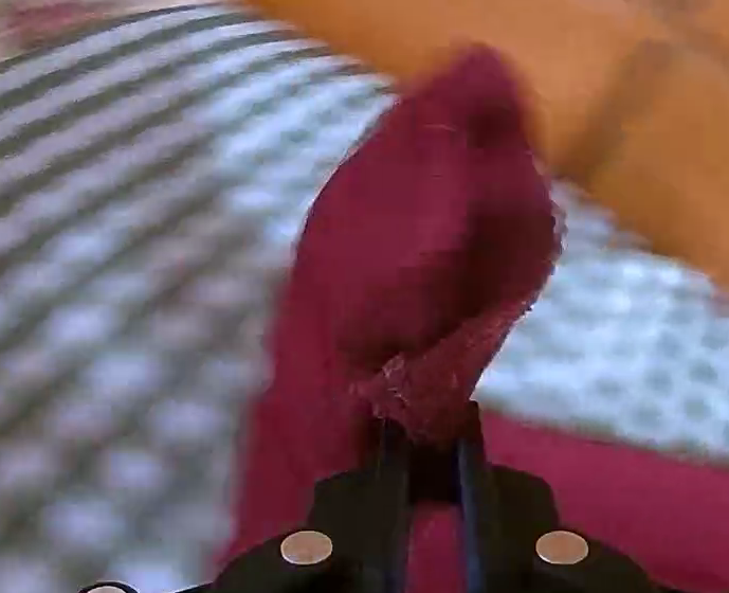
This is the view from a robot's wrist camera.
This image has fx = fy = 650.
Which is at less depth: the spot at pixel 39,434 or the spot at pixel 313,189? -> spot at pixel 39,434
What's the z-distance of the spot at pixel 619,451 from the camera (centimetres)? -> 26.0
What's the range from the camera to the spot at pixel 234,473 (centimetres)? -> 20.1
